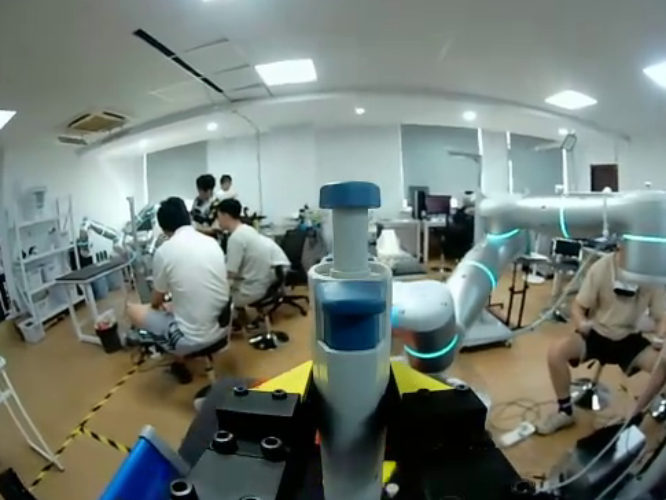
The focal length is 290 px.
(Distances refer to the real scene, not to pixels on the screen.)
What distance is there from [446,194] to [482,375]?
4.27 m

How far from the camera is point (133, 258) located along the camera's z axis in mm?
2356

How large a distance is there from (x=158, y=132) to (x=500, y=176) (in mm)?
6451

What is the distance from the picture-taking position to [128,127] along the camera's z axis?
336.1 cm

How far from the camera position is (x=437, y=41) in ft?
6.53

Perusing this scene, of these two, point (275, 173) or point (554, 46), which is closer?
point (554, 46)

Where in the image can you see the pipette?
[349,324]

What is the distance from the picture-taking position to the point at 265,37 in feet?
6.23

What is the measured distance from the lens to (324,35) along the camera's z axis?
1.96 metres

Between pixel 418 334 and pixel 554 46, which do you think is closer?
pixel 418 334

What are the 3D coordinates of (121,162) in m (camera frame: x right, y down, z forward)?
(-4.398, -1.803, 4.673)

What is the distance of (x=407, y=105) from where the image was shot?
12.419ft

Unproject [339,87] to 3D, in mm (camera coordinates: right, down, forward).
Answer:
(66, -2115, 3371)

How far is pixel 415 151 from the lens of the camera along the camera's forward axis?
17.108ft

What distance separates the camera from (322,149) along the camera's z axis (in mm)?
5117

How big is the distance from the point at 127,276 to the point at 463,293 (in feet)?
17.47

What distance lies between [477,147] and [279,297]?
16.309 ft

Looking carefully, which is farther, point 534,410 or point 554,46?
point 554,46
